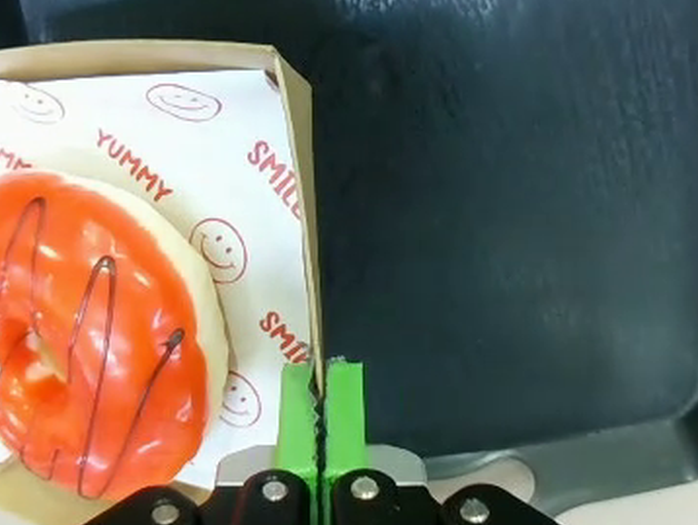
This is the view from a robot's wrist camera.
<question>delta depth the point at (597,149) vs the point at (127,215)?
[A] 0.048 m
[B] 0.188 m
[C] 0.024 m
[D] 0.095 m</question>
<answer>D</answer>
<question>From the point at (533,447), how far is the point at (511,268)?
[A] 0.090 m
[B] 0.055 m
[C] 0.247 m
[D] 0.149 m</question>
<answer>A</answer>
<question>Am I right that the point at (533,447) is closer to the camera than the point at (449,201), or not?
[A] No
[B] Yes</question>
<answer>A</answer>
<question>Can you tell how far the point at (318,98) is from the camera?
[A] 0.237 m
[B] 0.405 m</question>
<answer>A</answer>
<question>How far is the point at (12,395) from where the picture was taken?
[A] 0.528 m
[B] 0.294 m
[C] 0.091 m
[D] 0.163 m</question>
<answer>D</answer>
<question>How far off is the point at (597,149) from the point at (12,395)?
[A] 0.205 m
[B] 0.309 m
[C] 0.136 m</question>
<answer>A</answer>
<question>Tell me the distance from the viewpoint to the point at (511,268).
[A] 0.157 m
[B] 0.263 m</question>
<answer>B</answer>
